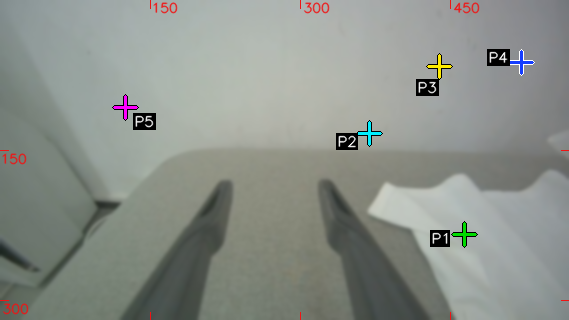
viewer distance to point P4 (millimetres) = 475
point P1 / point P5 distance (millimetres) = 823
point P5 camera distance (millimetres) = 637
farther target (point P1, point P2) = point P2
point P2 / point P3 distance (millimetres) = 224
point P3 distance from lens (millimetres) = 503
